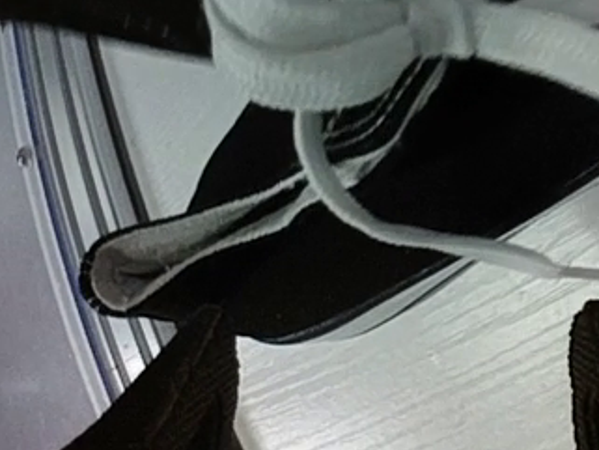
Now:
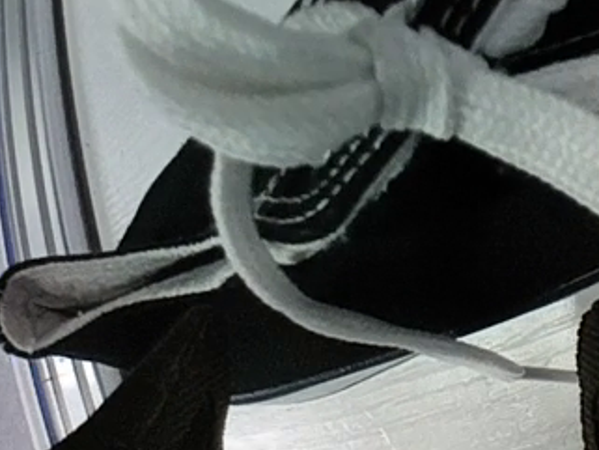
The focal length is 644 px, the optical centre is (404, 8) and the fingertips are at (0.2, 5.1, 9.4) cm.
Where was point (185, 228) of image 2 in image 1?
[248, 183]
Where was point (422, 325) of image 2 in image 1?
[470, 231]
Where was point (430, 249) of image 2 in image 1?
[459, 163]
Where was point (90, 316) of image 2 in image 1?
[174, 271]
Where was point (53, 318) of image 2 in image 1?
[136, 282]
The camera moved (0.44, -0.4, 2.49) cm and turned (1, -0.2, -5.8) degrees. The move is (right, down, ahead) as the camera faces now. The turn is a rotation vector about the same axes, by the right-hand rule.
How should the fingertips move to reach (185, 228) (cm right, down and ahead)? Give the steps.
Same point in image 1: (248, 183)
Lens distortion: too large to triangulate
Depth ≈ 11.6 cm
Right of the camera ≈ -4.3 cm
Down from the camera ≈ 4.3 cm
From the fingertips = (right, down, depth) − fingertips = (-4.3, 4.3, 11.6) − (0.2, 5.1, 9.4) = (-4.5, -0.8, 2.2) cm
Between the fingers? no
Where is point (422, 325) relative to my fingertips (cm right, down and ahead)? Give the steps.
Same point in image 1: (470, 231)
Lens distortion: too large to triangulate
Depth ≈ 9.5 cm
Right of the camera ≈ 0.3 cm
Down from the camera ≈ 5.1 cm
From the fingertips = (right, down, depth) − fingertips = (0.3, 5.1, 9.5) − (0.2, 5.1, 9.4) = (0.1, 0.0, 0.1) cm
Between the fingers? yes
